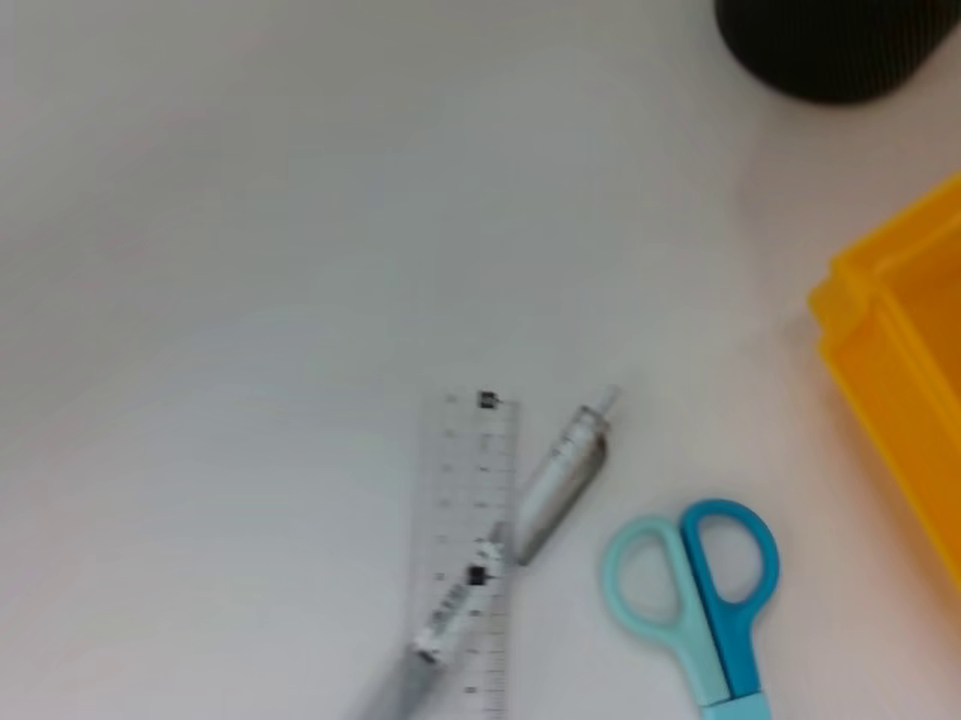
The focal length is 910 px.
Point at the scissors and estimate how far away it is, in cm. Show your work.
Pixel: (709, 633)
Opposite edges: (689, 507), (689, 684)
Apparent span = 684 − 507 = 177 px
Actual span ≈ 4.9 cm
Distance from the camera = focal length × actual span ÷ apparent span = 910 × 4.9 ÷ 177 = 25.2 cm
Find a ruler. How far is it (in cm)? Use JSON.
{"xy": [466, 483], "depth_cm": 27.1}
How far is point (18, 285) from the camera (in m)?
0.281
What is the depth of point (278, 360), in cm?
27.8
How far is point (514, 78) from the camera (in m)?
0.311
